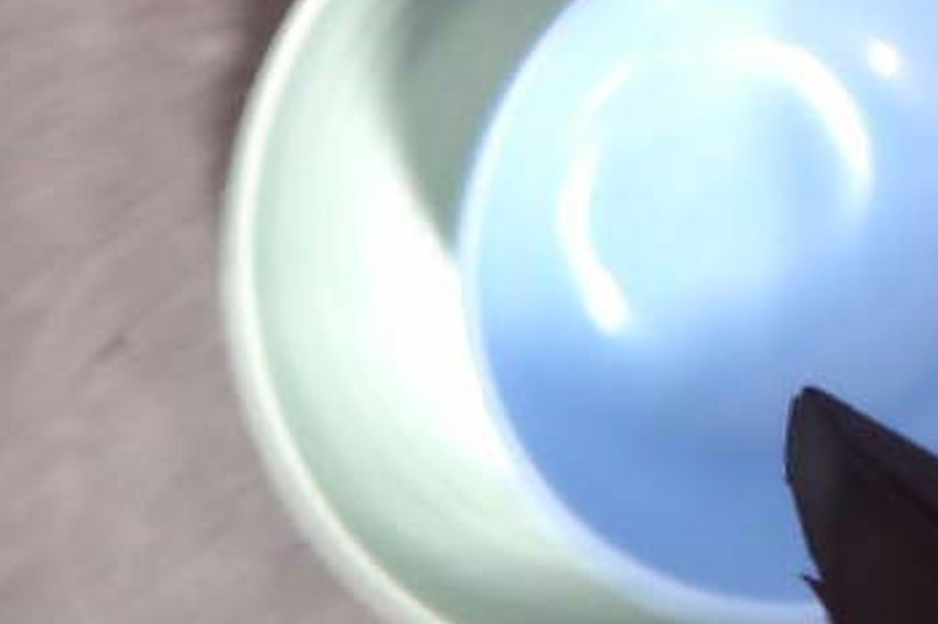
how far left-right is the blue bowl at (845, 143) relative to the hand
Right 10.3 cm.
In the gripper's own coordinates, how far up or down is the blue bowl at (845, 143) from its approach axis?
Down 2.4 cm.
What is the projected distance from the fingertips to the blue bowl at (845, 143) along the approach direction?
~14.6 cm.
